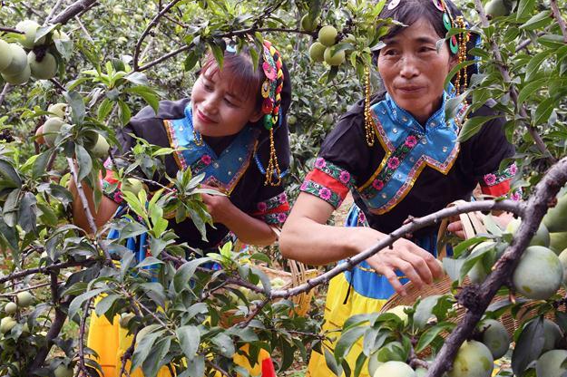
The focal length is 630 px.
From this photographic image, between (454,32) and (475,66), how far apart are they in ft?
3.06

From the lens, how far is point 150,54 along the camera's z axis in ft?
15.8

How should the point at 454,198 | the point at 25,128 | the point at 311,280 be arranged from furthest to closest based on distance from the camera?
the point at 25,128
the point at 454,198
the point at 311,280

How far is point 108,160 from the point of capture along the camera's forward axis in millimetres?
2225

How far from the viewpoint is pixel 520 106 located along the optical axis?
145 cm

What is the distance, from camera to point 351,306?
2305mm

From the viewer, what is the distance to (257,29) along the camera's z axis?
2.18 m

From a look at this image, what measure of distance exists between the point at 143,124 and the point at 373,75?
919 millimetres

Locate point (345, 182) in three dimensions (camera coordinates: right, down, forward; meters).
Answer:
(0.22, -0.02, 2.23)

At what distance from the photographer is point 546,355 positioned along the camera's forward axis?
93 cm

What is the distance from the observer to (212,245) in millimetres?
2621

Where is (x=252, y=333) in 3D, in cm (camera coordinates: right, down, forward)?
(-7, 35, 150)

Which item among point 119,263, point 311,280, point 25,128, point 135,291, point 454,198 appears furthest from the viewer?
point 25,128

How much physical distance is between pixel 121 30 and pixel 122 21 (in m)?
0.15

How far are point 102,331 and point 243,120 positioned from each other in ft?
3.20

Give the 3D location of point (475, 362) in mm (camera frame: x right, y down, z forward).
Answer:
(268, 242, 861)

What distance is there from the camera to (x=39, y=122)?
2.32 meters

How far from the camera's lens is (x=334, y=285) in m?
2.46

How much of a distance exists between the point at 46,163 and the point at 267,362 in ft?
4.24

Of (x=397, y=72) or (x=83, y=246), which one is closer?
(x=83, y=246)

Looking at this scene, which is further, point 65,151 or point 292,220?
point 292,220

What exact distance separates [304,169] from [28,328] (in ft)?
9.71

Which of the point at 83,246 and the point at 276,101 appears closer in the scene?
the point at 83,246
